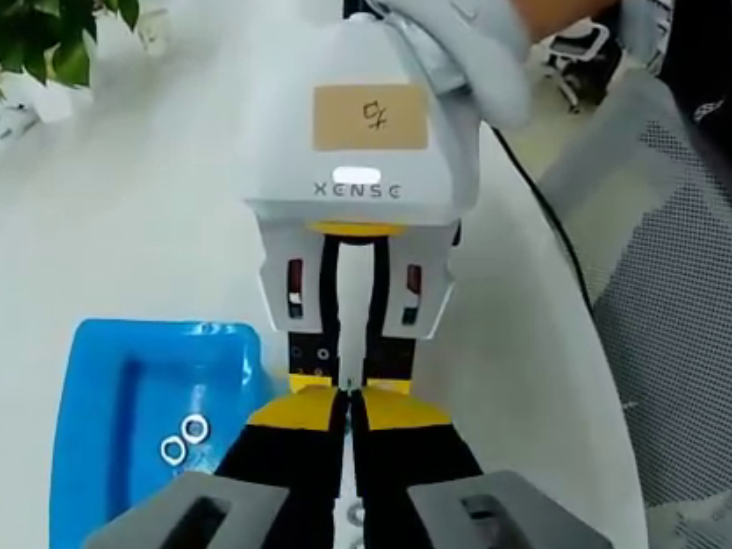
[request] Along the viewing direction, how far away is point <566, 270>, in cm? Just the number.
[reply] 27.9
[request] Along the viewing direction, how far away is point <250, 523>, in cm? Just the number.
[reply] 4.9
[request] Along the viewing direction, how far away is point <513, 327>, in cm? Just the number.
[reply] 25.2
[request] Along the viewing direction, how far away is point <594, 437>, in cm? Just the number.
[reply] 20.3
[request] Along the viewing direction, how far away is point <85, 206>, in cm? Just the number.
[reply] 30.3
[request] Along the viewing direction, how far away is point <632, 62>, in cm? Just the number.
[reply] 222.7
